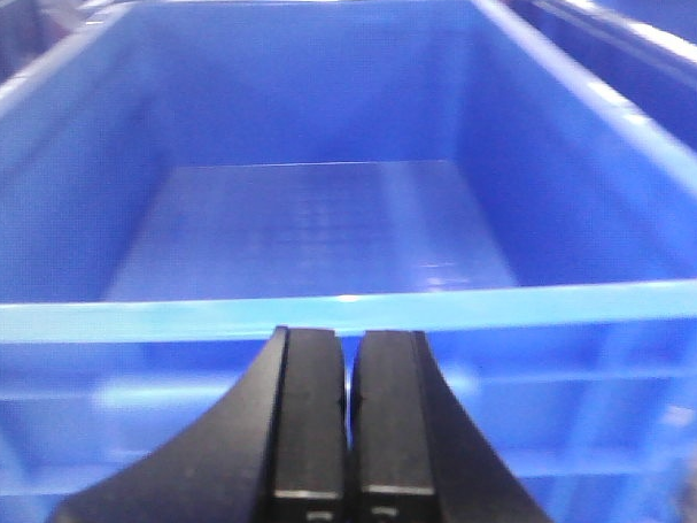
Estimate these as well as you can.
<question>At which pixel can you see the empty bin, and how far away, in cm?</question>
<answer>[323, 316], 15 centimeters</answer>
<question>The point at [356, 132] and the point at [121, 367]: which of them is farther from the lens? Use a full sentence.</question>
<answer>Out of the point at [356, 132] and the point at [121, 367], the one further from the camera is the point at [356, 132].</answer>
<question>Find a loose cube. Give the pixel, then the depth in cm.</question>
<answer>I don't see any loose cube in this image.</answer>
